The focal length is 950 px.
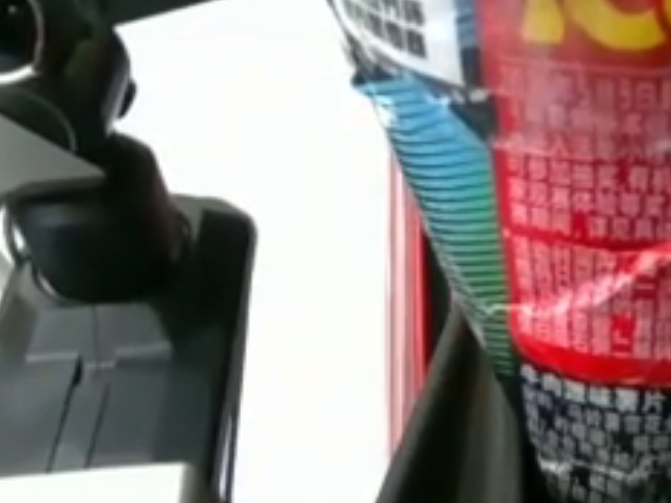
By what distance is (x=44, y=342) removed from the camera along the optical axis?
0.579 m

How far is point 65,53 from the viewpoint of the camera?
491 millimetres

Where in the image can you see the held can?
(657,151)

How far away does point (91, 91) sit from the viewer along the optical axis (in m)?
0.511

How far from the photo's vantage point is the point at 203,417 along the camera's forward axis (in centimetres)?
52.5

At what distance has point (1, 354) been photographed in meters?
0.585

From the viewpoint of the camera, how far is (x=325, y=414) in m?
1.412

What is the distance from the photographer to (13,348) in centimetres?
58.5

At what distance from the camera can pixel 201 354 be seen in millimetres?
556
